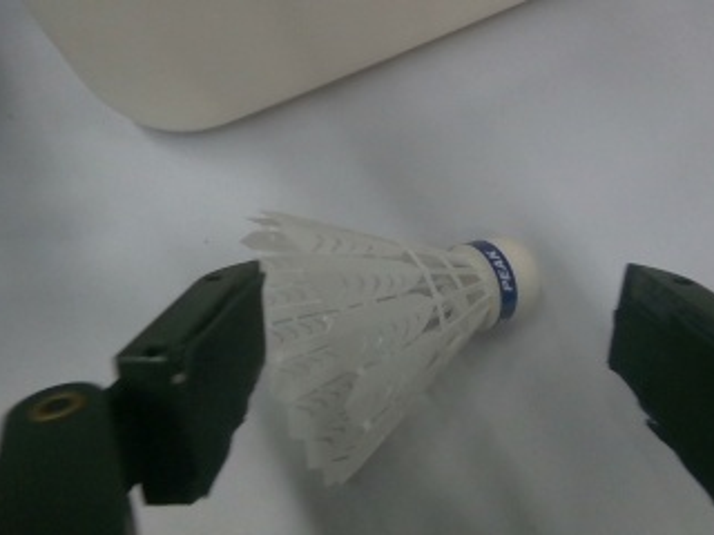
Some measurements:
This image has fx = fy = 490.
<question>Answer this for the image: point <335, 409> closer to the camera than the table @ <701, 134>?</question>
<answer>Yes</answer>
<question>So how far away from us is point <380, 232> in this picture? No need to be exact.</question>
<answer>16 cm</answer>
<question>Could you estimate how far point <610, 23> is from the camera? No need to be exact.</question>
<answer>20 cm</answer>
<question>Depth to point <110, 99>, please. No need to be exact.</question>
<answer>15 cm</answer>
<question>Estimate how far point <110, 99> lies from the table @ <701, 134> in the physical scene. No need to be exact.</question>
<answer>21 cm</answer>
